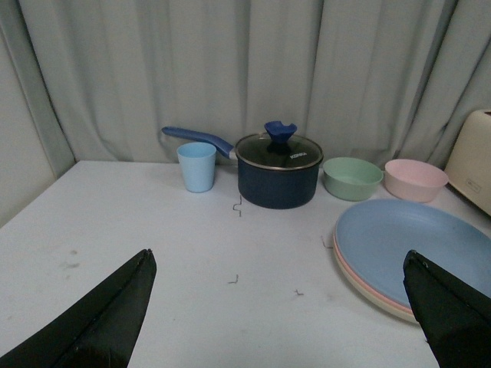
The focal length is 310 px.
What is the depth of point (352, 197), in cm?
60.3
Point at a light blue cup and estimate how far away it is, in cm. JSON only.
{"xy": [195, 155], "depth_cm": 62.7}
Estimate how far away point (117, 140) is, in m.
0.689
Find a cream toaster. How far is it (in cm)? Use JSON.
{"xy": [468, 169], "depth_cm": 59.3}
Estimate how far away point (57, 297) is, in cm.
40.1
